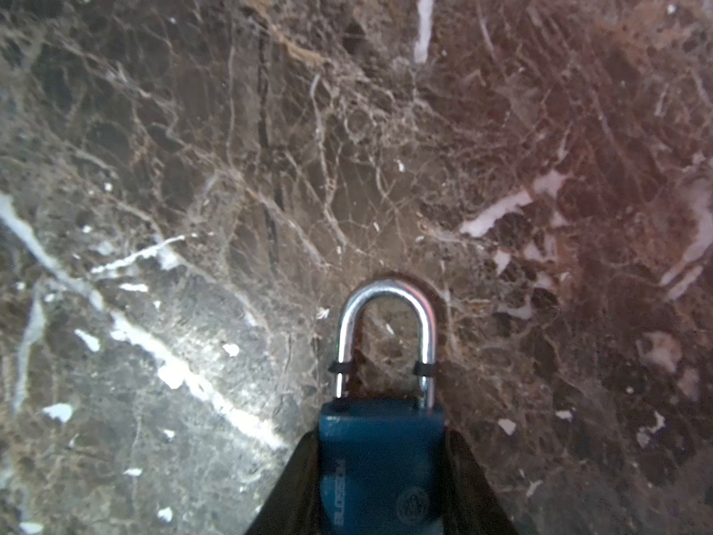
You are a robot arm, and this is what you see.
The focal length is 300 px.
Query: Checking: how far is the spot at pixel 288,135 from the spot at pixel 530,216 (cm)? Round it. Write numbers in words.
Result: eight centimetres
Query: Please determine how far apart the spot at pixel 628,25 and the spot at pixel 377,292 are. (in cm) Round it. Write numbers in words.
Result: twelve centimetres
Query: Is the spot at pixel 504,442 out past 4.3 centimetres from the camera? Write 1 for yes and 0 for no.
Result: 1
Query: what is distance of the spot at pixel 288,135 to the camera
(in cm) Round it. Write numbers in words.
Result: ten centimetres
